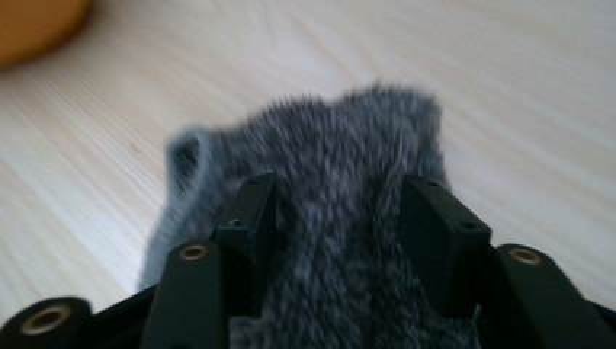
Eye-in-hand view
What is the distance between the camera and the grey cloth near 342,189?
Looks like 9.5 cm.
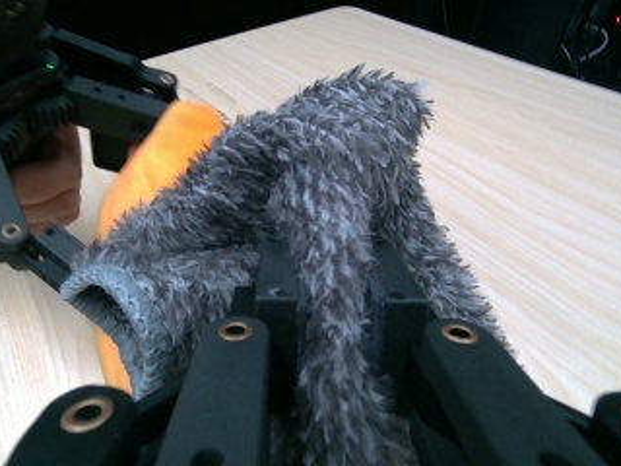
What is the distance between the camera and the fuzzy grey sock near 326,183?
Looks like 8.4 cm.
